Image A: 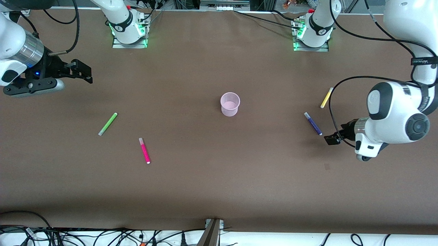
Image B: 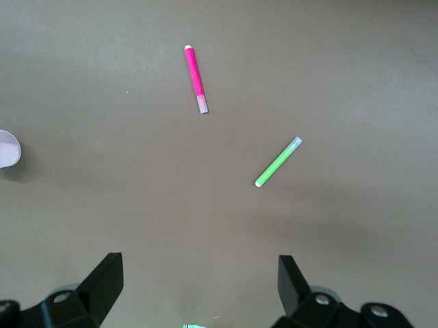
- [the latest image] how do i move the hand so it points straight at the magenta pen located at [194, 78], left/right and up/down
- 0.037m left; 0.189m up
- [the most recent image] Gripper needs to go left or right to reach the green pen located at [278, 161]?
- right
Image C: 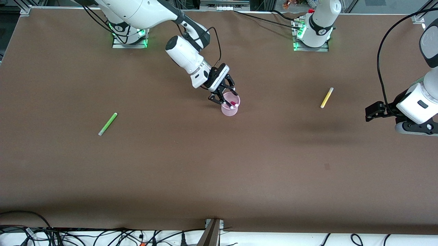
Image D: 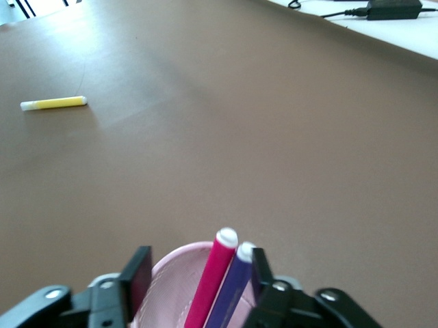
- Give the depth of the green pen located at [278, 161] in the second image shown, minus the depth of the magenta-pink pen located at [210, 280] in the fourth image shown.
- 0.374m
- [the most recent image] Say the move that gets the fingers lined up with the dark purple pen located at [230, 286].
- 0.017m right; 0.019m down
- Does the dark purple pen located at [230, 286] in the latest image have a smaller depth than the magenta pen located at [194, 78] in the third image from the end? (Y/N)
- Y
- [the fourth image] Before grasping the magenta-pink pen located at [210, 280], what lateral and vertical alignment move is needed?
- 0.004m right; 0.017m down
